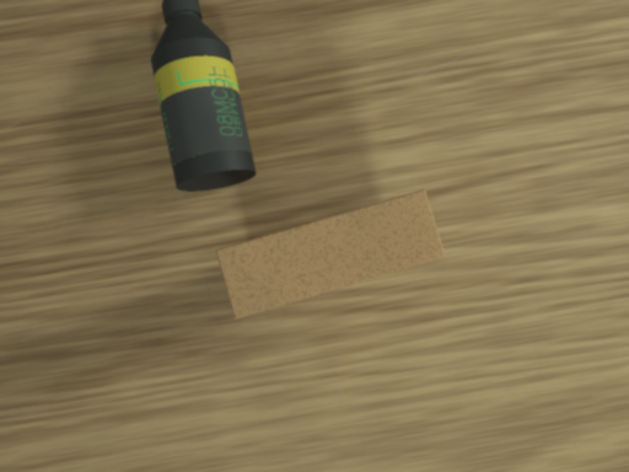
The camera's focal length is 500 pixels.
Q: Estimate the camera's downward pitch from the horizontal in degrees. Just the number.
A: 86
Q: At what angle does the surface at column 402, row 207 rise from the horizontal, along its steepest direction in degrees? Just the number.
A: 0
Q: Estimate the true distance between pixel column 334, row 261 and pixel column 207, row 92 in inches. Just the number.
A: 7.3
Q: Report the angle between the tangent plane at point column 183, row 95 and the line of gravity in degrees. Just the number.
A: 78
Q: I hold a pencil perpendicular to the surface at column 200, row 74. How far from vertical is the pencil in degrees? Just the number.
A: 17
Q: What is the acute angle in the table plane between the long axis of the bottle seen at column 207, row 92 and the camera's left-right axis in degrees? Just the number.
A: 78
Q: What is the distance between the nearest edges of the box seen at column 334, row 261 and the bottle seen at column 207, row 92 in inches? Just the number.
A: 2.4
